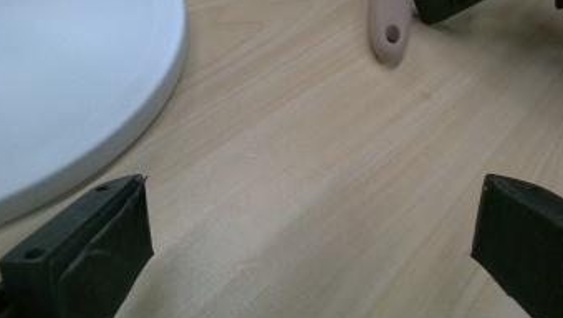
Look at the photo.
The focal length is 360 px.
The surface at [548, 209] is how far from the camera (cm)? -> approximately 7.3 centimeters
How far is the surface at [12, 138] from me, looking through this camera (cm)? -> approximately 11.7 centimeters
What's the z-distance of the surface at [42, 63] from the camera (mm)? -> approximately 136 millimeters
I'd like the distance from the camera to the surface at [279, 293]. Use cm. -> approximately 11.7 centimeters
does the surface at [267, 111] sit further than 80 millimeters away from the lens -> yes
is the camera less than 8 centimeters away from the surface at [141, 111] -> no
